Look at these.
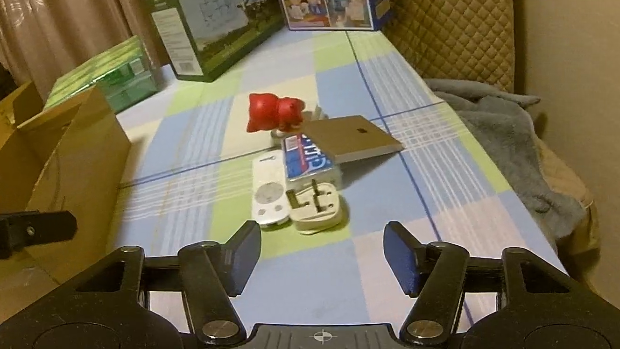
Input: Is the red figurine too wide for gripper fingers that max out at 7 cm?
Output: No
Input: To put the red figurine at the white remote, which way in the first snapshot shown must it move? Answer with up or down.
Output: Down
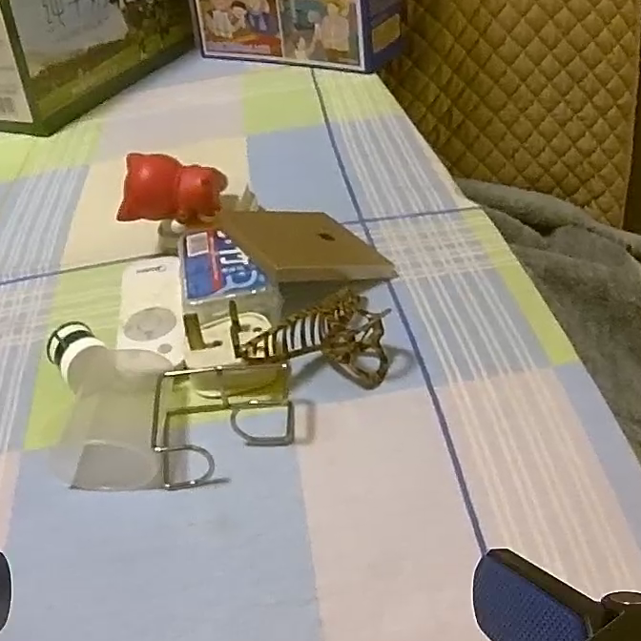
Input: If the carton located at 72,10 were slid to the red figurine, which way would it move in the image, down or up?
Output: Down
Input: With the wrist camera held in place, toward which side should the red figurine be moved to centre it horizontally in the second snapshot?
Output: Right
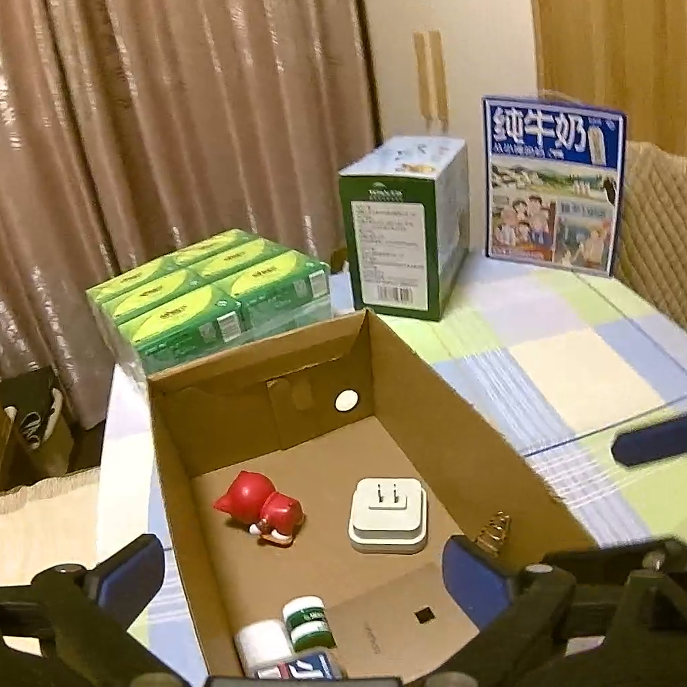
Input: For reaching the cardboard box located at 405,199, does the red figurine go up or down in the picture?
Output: Up
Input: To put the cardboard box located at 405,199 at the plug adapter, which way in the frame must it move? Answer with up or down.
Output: Down
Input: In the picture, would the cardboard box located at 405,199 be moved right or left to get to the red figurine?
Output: Left
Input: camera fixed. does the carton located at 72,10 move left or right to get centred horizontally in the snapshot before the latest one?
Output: Right
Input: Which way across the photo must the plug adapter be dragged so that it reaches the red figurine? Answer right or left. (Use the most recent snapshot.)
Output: Left
